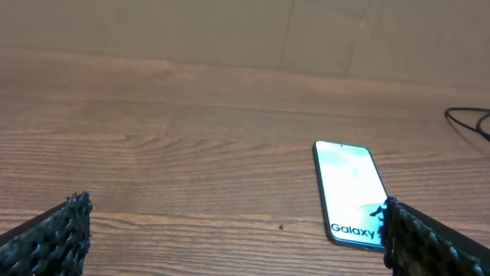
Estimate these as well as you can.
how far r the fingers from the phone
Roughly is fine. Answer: ~29 centimeters
